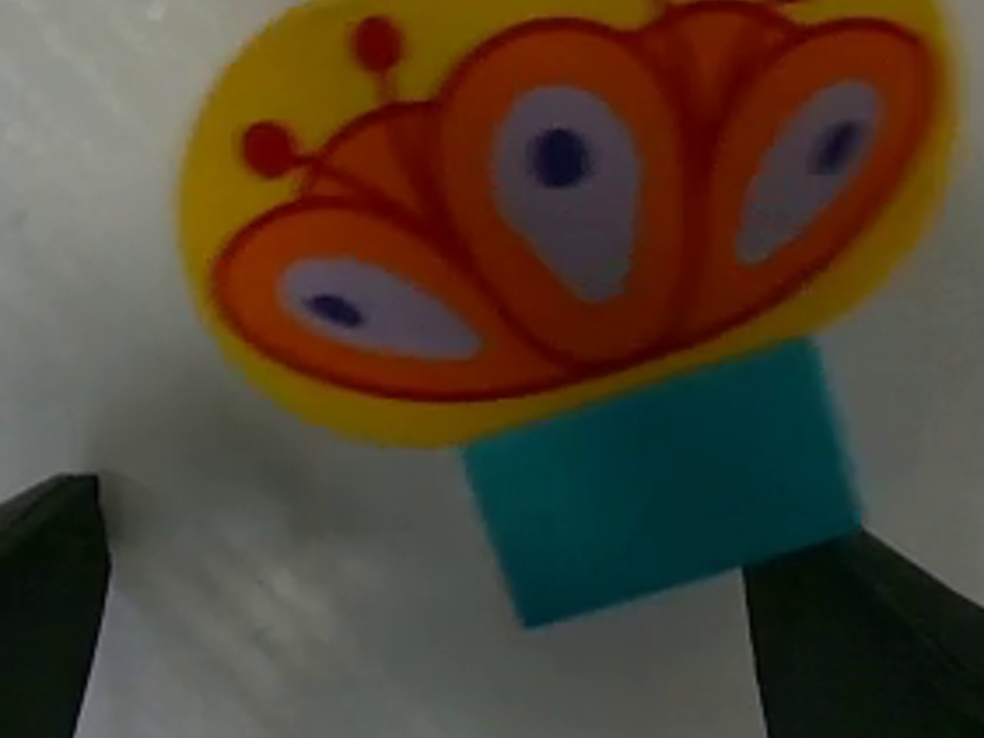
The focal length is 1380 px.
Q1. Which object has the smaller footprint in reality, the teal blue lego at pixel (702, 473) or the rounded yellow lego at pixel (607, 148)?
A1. teal blue lego

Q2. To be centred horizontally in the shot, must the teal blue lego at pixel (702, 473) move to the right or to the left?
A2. left

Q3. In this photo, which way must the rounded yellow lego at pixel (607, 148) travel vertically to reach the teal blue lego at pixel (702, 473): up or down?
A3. down

